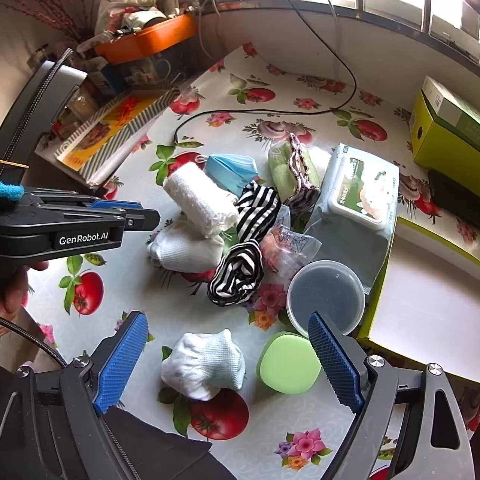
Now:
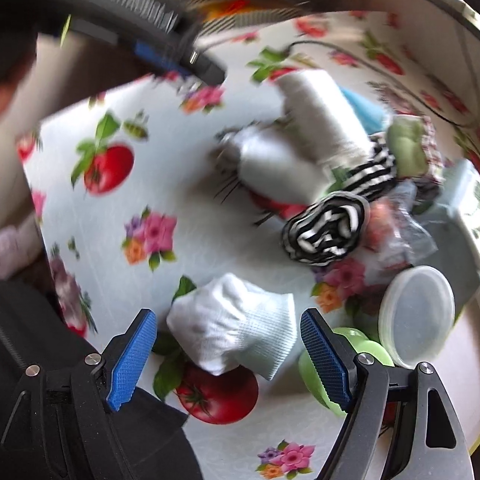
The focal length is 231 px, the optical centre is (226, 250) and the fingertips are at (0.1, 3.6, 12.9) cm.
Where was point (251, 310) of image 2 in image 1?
[203, 349]
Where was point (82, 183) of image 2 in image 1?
[74, 309]
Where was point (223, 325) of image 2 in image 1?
[190, 365]
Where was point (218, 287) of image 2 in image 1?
[181, 344]
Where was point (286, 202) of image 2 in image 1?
[205, 270]
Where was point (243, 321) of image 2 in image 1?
[200, 358]
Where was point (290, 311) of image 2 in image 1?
[227, 339]
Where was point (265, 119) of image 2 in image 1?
[173, 215]
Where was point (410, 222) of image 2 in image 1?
[294, 236]
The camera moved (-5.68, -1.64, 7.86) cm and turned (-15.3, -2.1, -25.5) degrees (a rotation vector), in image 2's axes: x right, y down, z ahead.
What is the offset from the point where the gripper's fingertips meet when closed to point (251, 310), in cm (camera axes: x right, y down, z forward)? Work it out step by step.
In image 1: (203, 349)
Lens distortion: too large to triangulate
Estimated depth ≈ 14.4 cm
Right of the camera ≈ 1.6 cm
Down from the camera ≈ 3.9 cm
From the fingertips = (right, down, depth) - fingertips = (1.6, 3.9, 14.4) - (0.1, 3.6, 12.9) = (1.5, 0.3, 1.5) cm
Would the fingertips close on that exact spot? maybe
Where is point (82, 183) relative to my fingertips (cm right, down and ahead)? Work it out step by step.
In image 1: (74, 309)
Lens distortion: too large to triangulate
Estimated depth ≈ 22.0 cm
Right of the camera ≈ -16.6 cm
Down from the camera ≈ -7.8 cm
From the fingertips = (right, down, depth) - fingertips = (-16.6, -7.8, 22.0) - (0.1, 3.6, 12.9) = (-16.7, -11.4, 9.1) cm
Would the fingertips close on that exact spot? no
